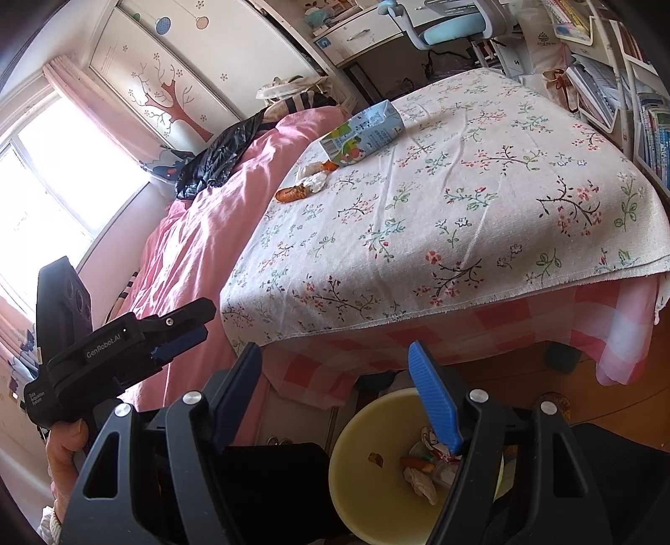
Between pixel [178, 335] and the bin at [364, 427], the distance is 287 mm.
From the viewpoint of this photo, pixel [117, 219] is 1159 mm away.
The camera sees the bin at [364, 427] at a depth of 325 mm.
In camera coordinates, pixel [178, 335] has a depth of 149 mm.
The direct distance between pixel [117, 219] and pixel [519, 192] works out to 1844 mm.
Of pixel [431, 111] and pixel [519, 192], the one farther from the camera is pixel [431, 111].
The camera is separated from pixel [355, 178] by 324 mm.
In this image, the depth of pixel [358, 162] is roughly 357 mm.
